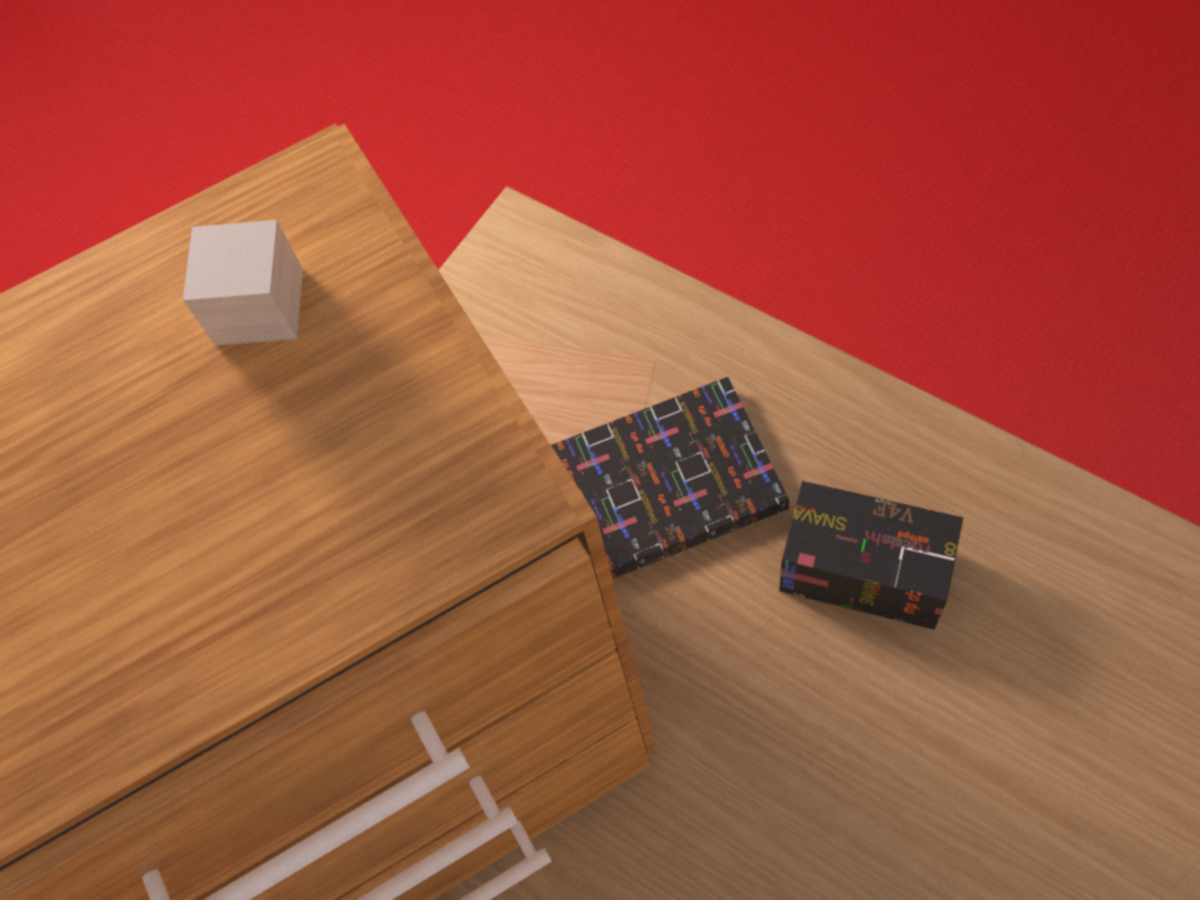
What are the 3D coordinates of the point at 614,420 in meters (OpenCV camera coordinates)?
(0.012, -0.025, 1.103)

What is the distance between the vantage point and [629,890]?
37.54 inches

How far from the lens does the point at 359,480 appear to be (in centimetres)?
60.5

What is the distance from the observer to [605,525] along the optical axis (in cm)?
106.1

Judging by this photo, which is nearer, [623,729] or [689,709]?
[623,729]

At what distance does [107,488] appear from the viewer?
0.62 meters

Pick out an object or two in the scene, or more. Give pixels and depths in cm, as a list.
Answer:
- box [870,554]: 97.5 cm
- book [673,476]: 107.5 cm

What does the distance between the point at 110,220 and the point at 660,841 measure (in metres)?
1.54

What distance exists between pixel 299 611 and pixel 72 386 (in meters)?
0.18

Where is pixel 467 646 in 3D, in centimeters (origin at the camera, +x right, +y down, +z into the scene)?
(-6.1, 9.1, 59.6)

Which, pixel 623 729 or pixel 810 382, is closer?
pixel 623 729

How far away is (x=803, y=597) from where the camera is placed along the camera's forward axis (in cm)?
103.8

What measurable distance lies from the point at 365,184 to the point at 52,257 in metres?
1.57

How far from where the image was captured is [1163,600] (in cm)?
100.9

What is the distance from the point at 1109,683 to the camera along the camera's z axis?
98.5cm

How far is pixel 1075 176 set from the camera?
76.03 inches

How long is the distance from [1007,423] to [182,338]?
1.35 m

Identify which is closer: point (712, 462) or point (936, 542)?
point (936, 542)
